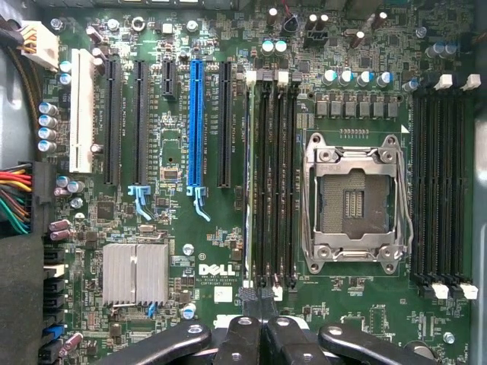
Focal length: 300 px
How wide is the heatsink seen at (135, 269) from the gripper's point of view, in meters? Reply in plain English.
The estimated width of the heatsink seen at (135, 269) is 0.045m.

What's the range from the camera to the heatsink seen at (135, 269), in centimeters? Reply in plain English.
The camera is separated from the heatsink seen at (135, 269) by 21.2cm.

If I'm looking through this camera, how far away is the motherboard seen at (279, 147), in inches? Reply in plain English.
The distance from the camera to the motherboard seen at (279, 147) is 8.6in.

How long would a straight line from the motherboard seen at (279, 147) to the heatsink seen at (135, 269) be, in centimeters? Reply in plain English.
The direct distance between the motherboard seen at (279, 147) and the heatsink seen at (135, 269) works out to 13.5cm.

